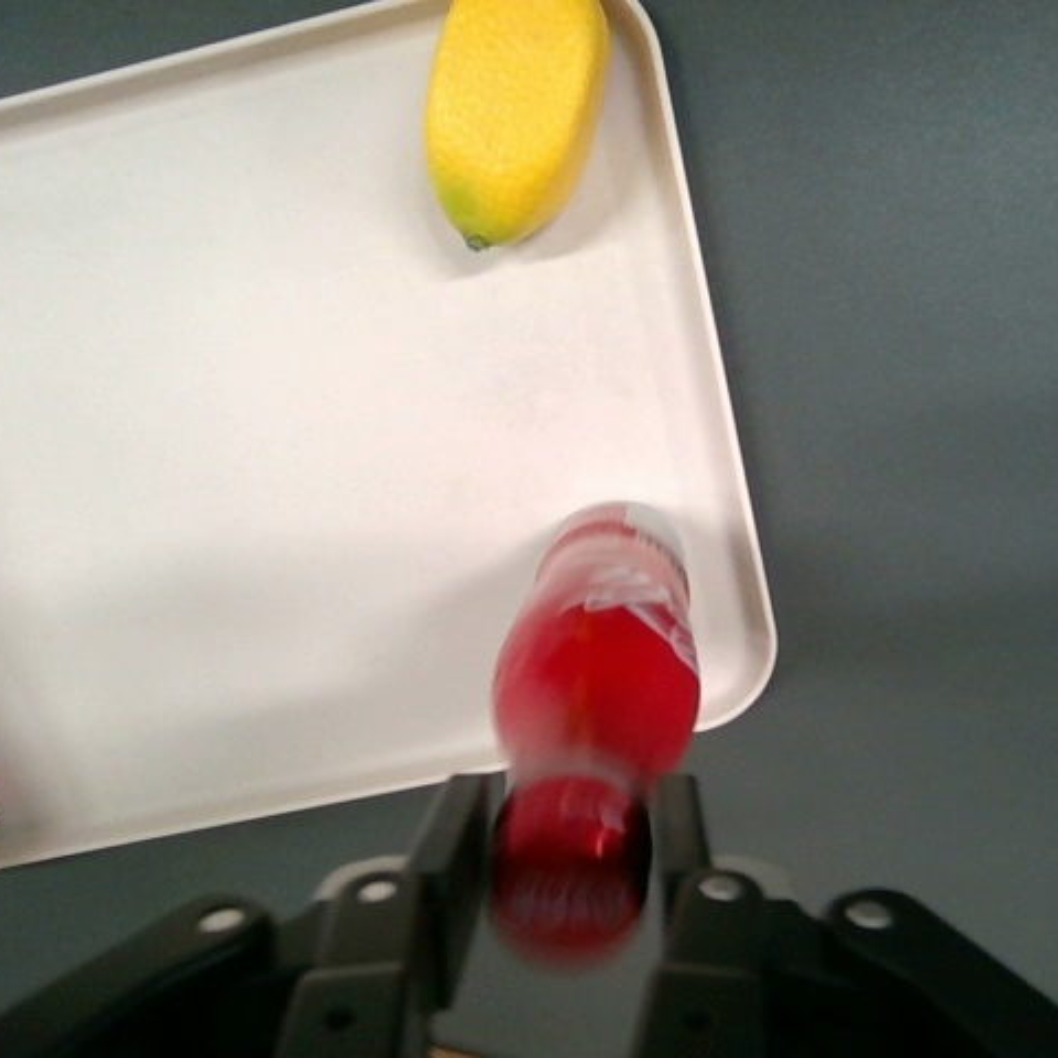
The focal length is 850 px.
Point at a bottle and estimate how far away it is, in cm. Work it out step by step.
Pixel: (596, 693)
Edges: (497, 733), (691, 733)
Span in pixels = 691 − 497 = 194 px
Actual span ≈ 4.0 cm
Depth = focal length × actual span / span in pixels = 850 × 4.0 / 194 = 17.5 cm
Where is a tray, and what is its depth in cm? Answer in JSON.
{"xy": [247, 441], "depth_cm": 30.1}
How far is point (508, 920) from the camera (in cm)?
13.1
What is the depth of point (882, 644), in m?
0.32
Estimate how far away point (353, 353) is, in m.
0.29
